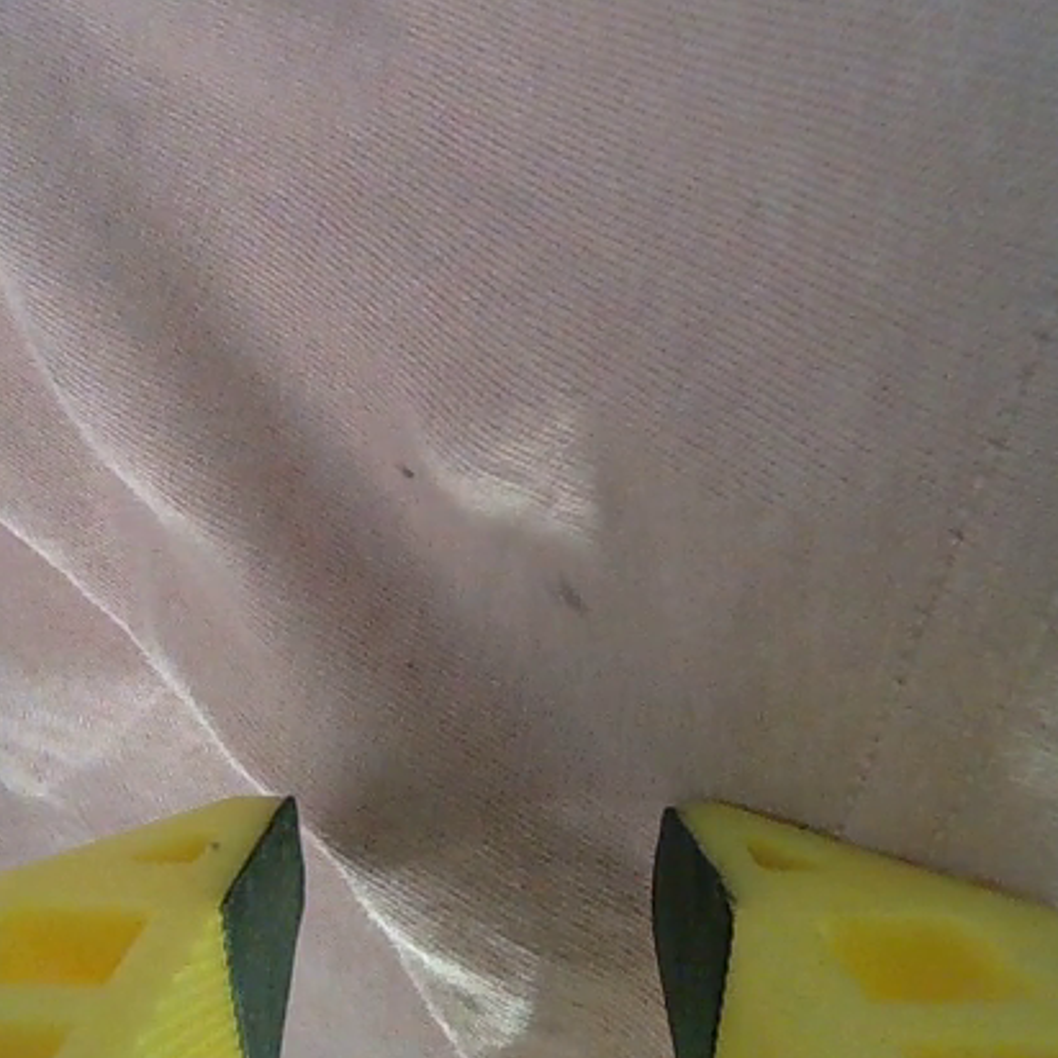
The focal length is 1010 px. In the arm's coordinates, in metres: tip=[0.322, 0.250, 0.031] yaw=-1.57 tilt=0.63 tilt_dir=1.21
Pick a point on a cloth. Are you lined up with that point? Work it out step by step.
Cloth: pixel (496, 332)
Where the gripper would land if lowered straight down: (550, 784)
Gap right in the picture ≈ -0.006 m
Gap up in the picture ≈ 0.046 m
Picture right, in the arm's axes = (cos(yaw), sin(yaw)) = (cos(-1.57), sin(-1.57)) = (0.001, -1.000)
Picture up, in the arm's axes = (-sin(yaw), cos(yaw)) = (1.000, 0.001)
Move = gap right × picture right + gap up × picture up = -0.006 × (0.001, -1.000) + 0.046 × (1.000, 0.001) = (0.046, 0.006) m
New position = tip + move = (0.322, 0.250) + (0.046, 0.006) = (0.368, 0.256) m
Length of the move = √(0.046² + 0.006²) = 0.046 m
Lined up (within 0.02 m)? 0.046 ≥ 0.02, so no
